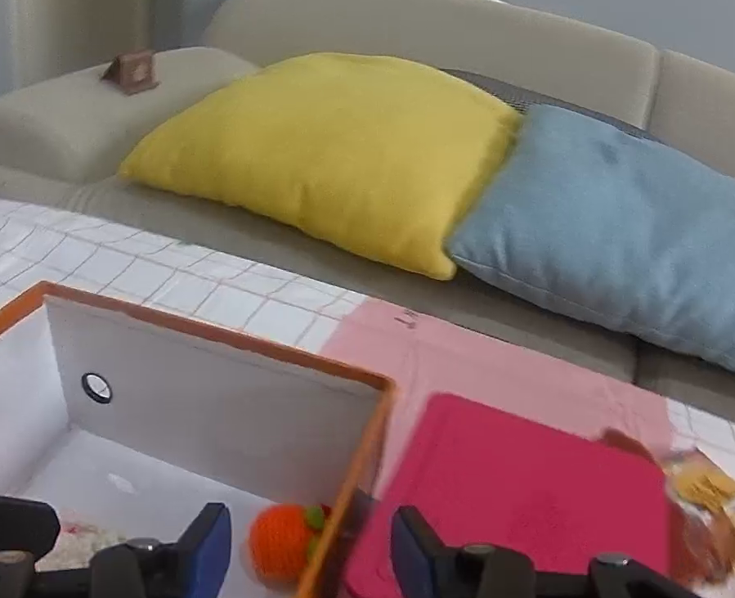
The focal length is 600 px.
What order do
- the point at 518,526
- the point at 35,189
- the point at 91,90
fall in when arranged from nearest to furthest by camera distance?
1. the point at 518,526
2. the point at 35,189
3. the point at 91,90

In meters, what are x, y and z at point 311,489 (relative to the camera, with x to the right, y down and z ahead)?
(-0.031, 0.106, 0.331)

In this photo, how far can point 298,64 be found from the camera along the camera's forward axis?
0.84 meters

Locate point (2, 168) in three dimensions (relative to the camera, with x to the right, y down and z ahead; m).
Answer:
(-0.553, -0.218, 0.816)

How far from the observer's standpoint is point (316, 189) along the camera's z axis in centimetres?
61.2

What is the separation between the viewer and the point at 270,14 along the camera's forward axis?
128.1 cm

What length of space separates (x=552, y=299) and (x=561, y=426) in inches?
5.82

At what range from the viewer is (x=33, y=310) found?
0.32m

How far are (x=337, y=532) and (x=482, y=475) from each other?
6.5 cm

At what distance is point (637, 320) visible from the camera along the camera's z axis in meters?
0.53

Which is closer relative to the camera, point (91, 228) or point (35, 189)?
point (91, 228)

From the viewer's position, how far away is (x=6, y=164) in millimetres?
821

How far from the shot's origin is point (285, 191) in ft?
2.05

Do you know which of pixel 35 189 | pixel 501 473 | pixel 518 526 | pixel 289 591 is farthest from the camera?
pixel 35 189

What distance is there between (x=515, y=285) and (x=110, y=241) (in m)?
0.41

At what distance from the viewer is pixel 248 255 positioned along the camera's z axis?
0.64 metres

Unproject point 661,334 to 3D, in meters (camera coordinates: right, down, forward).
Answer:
(0.278, 0.027, 0.534)

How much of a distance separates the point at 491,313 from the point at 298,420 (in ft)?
1.05

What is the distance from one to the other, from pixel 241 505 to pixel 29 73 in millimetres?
2486

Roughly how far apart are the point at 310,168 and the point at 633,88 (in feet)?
2.57

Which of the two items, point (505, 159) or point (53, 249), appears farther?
point (505, 159)

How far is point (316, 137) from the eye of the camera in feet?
2.12

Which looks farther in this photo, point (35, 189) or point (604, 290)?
point (35, 189)
